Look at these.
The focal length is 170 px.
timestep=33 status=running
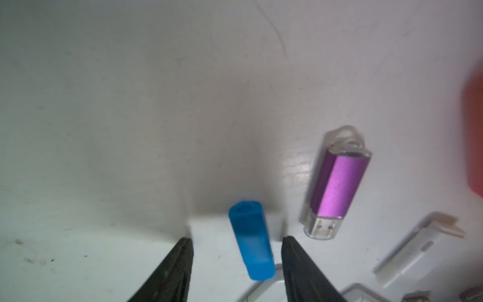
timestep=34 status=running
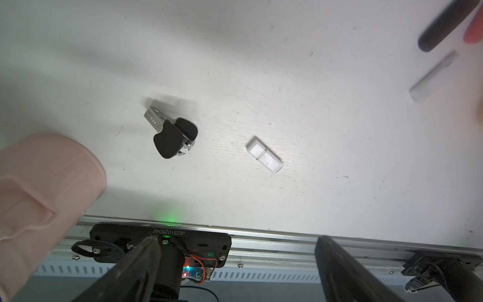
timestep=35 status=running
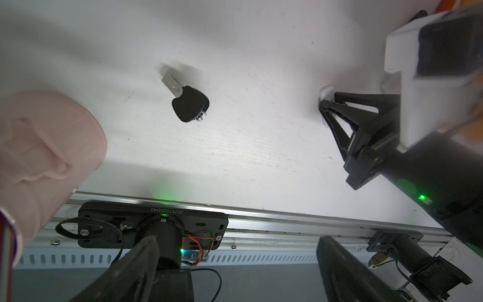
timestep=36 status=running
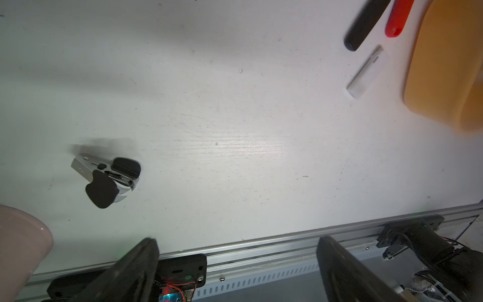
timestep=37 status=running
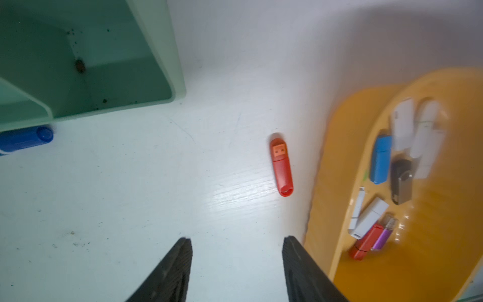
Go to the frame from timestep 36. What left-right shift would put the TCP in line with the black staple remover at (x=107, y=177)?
left 11.3 centimeters
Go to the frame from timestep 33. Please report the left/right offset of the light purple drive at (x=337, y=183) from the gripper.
right 4.3 centimeters
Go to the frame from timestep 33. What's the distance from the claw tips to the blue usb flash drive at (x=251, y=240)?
around 0.9 centimeters
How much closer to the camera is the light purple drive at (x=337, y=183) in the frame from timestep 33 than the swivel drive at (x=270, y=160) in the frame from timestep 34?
13.6 centimeters
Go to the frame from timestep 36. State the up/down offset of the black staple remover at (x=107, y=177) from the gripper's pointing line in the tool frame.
up 0.3 centimeters
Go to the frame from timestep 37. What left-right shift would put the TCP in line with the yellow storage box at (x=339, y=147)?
right 8.9 centimeters
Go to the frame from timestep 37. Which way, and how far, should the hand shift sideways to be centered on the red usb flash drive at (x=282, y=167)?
right 4.5 centimeters
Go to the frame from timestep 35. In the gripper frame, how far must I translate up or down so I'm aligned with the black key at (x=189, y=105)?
up 5.0 centimeters
